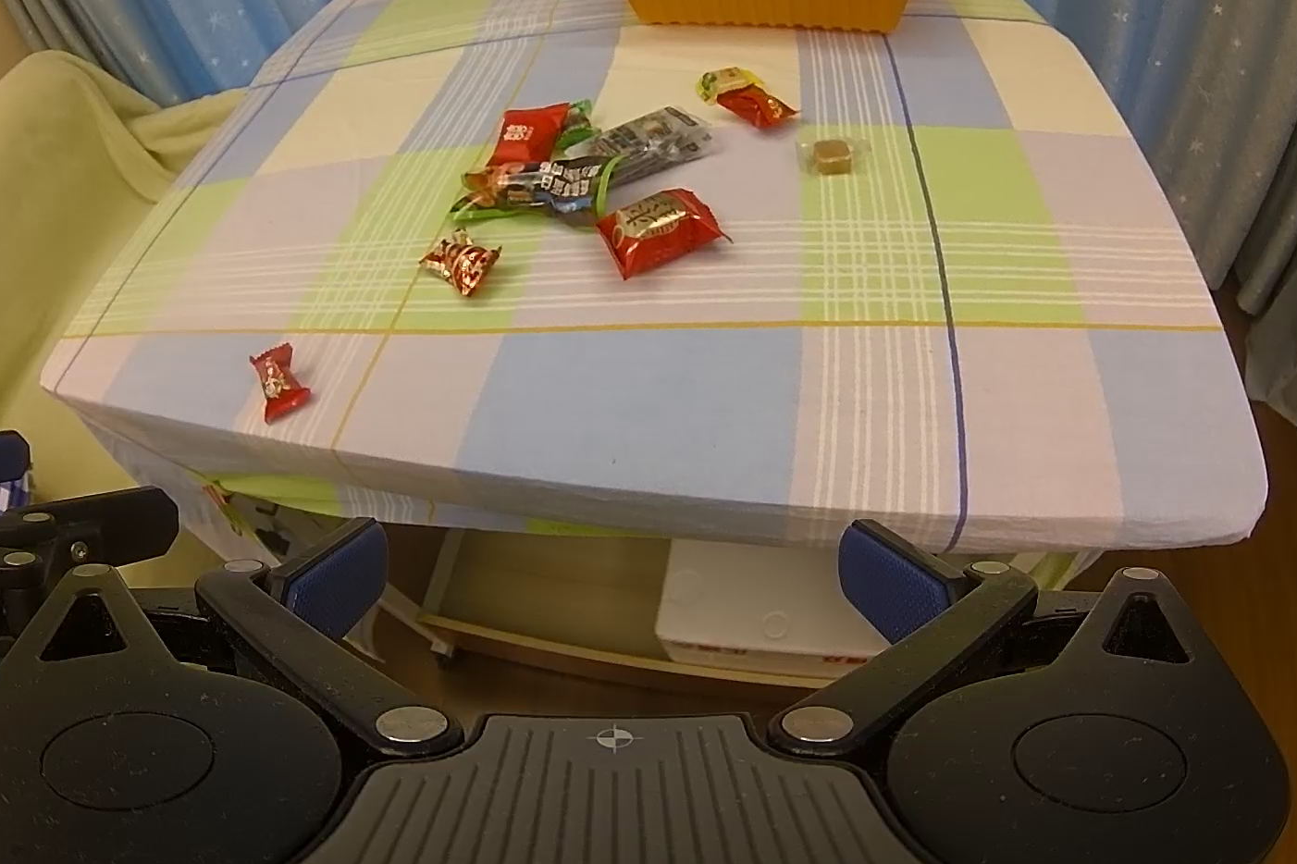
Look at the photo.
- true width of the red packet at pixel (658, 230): 3.6 centimeters
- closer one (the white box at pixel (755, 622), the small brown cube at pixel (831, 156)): The small brown cube
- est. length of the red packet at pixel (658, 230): 5.8 centimeters
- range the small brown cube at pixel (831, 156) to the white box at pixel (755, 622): 50.0 centimeters
